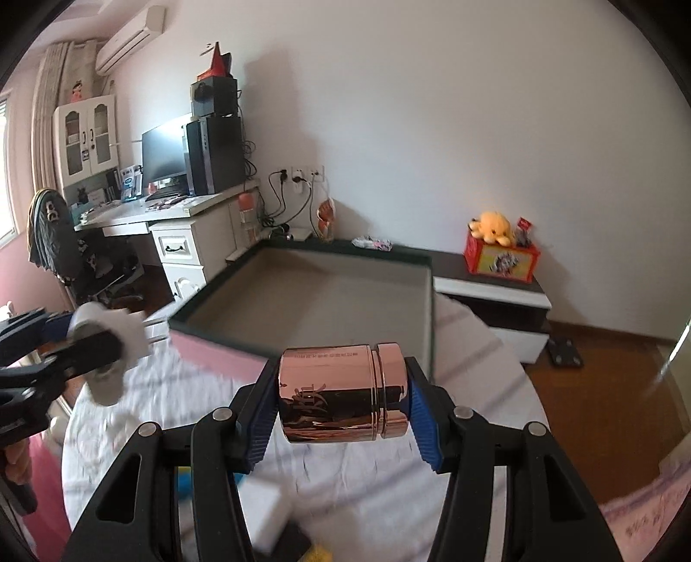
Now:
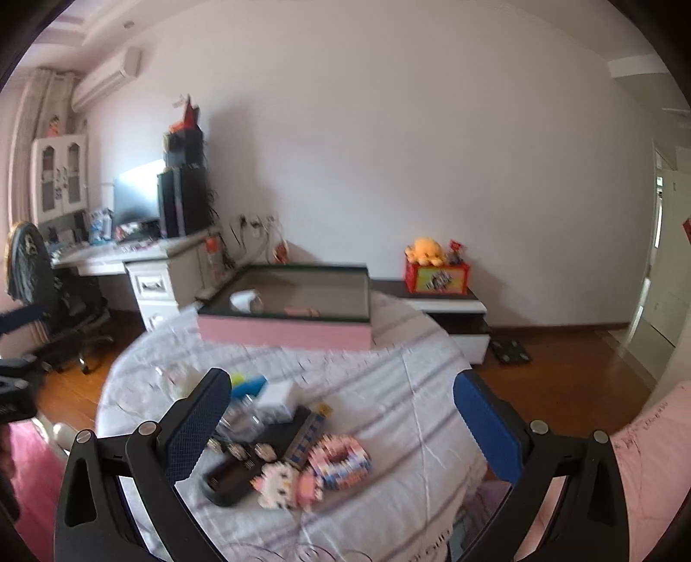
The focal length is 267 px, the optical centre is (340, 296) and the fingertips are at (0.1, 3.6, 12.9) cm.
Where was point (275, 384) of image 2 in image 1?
[258, 484]
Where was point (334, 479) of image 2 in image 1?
out of view
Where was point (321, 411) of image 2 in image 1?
[319, 549]
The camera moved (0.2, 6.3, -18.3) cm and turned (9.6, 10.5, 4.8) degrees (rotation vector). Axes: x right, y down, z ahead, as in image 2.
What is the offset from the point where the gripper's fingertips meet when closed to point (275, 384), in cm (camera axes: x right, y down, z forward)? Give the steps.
Same point in image 1: (258, 484)
Lens distortion: too large to triangulate
Depth: about 29.4 cm
Right of the camera: about -7.5 cm
Down from the camera: about 10.2 cm
Offset = (right, down, depth) - fingertips = (-7.5, 10.2, 29.4) - (0.1, 3.6, 12.9) = (-7.6, 6.6, 16.5) cm
Would closing now pinch that exact spot? no
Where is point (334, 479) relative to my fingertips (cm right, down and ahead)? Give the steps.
Same point in image 1: out of view, so can't triangulate
Depth: about 18.2 cm
Right of the camera: about -0.4 cm
Down from the camera: about 15.0 cm
Offset = (right, down, depth) - fingertips = (-0.4, 15.0, 18.2) - (0.1, 3.6, 12.9) = (-0.5, 11.4, 5.3) cm
Would closing now pinch that exact spot? no
